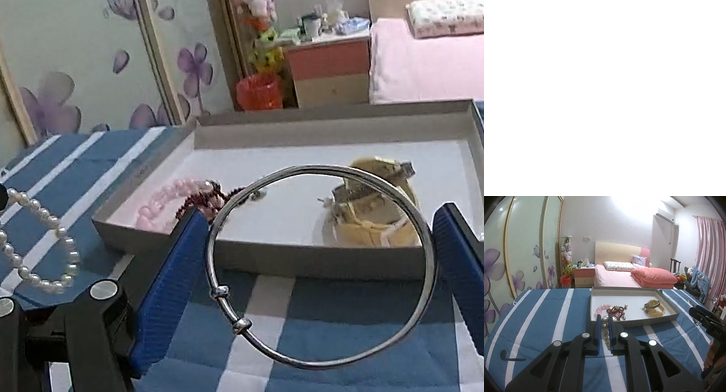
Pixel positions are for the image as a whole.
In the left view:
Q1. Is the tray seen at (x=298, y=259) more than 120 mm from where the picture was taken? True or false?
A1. true

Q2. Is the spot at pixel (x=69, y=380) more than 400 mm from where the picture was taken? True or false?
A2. false

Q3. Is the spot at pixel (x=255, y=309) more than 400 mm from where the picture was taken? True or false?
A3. false

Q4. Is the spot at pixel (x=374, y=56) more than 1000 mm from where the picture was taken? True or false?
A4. true

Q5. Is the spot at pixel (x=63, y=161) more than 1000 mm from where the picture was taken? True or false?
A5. false

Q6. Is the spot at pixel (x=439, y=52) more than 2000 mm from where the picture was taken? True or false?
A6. false

